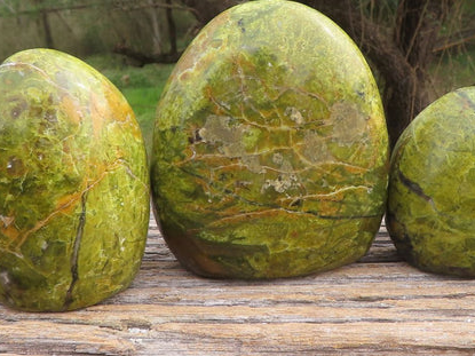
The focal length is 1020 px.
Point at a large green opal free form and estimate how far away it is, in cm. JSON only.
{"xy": [270, 147], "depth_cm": 46.2}
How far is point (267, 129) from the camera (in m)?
0.46
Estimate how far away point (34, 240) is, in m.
0.44
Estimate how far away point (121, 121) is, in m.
0.46
